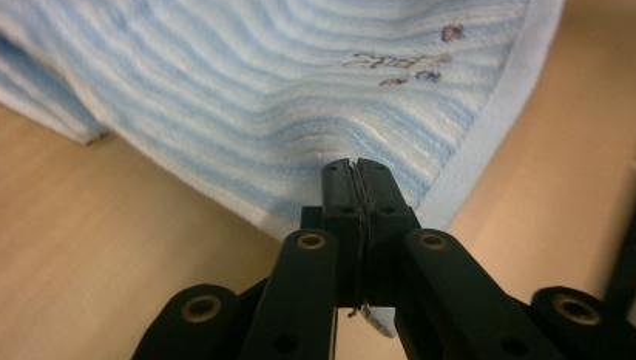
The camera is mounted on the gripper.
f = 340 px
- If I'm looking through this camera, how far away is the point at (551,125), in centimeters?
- 22.3 cm.
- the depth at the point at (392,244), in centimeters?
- 8.3 cm.
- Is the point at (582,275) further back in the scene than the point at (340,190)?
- Yes.
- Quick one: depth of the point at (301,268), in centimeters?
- 6.6 cm.
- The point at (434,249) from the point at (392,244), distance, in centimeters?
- 1.3 cm.
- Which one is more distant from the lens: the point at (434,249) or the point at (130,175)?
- The point at (130,175).
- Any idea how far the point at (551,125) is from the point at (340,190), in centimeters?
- 20.2 cm.
